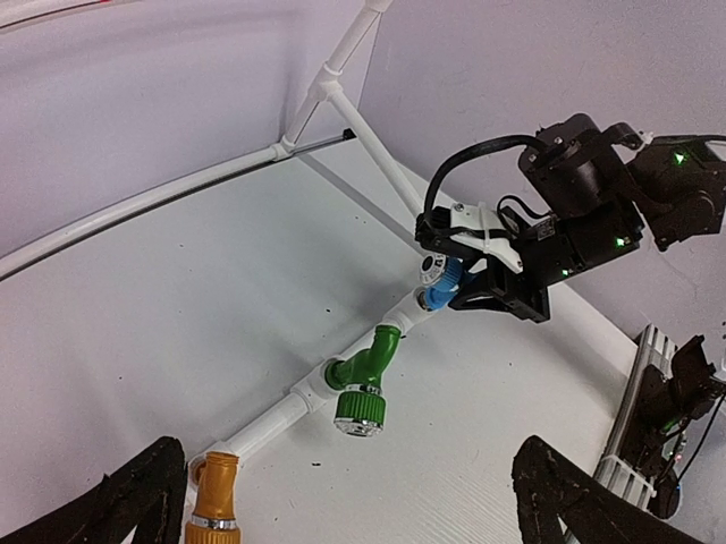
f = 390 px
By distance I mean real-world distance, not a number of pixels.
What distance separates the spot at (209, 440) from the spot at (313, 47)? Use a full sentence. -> From the spot at (209, 440) to the spot at (313, 47) it is 64.2 centimeters.
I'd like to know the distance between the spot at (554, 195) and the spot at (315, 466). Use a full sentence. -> The segment joining the spot at (554, 195) and the spot at (315, 466) has a length of 32.2 centimeters.
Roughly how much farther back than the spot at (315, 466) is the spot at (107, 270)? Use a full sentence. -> From the viewpoint, the spot at (107, 270) is farther than the spot at (315, 466) by approximately 10.5 centimeters.
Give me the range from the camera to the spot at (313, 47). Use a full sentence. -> Measured from the camera, the spot at (313, 47) is 62.4 centimeters away.
